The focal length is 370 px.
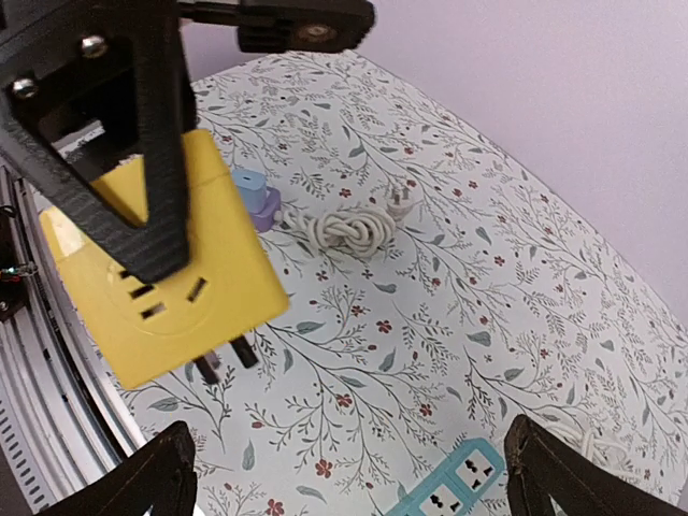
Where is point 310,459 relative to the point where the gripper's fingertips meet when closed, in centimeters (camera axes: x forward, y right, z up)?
(22.5, -3.6, -14.5)

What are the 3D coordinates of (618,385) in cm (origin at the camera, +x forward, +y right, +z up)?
(40.1, 38.9, -18.5)

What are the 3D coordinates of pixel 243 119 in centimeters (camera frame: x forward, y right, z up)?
(56.0, -16.8, 22.4)

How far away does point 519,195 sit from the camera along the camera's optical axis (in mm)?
566

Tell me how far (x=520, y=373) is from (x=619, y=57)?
1.555 ft

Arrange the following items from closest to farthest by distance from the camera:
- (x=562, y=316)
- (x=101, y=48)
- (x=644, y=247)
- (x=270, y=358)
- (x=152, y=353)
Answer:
(x=101, y=48) → (x=152, y=353) → (x=270, y=358) → (x=562, y=316) → (x=644, y=247)

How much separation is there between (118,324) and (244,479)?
0.950 ft

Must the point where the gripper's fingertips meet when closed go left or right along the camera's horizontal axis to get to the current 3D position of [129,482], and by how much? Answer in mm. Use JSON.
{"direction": "left", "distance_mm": 48}

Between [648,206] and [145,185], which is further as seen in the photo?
[648,206]

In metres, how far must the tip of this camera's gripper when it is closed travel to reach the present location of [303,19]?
0.15

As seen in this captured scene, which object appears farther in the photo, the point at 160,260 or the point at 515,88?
the point at 515,88

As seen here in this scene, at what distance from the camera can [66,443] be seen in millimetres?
272

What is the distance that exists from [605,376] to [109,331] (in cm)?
55.7

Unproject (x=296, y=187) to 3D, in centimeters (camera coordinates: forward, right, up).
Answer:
(49.6, -6.8, 9.4)

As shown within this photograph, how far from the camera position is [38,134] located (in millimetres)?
63

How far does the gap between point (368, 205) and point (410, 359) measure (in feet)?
0.71

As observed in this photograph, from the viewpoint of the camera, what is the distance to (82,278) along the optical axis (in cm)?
8.1

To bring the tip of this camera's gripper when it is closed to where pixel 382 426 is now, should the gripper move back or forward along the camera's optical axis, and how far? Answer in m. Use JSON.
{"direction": "forward", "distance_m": 0.253}

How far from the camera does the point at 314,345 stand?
0.38 metres

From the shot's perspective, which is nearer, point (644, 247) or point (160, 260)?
point (160, 260)

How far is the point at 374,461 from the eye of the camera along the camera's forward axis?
325 mm

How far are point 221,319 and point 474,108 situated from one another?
66.5 centimetres

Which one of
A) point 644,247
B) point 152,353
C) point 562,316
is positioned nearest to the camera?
point 152,353

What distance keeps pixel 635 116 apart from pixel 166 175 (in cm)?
61.5

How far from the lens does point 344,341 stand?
15.37 inches

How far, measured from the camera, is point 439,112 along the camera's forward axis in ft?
2.16

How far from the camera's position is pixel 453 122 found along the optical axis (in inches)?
25.47
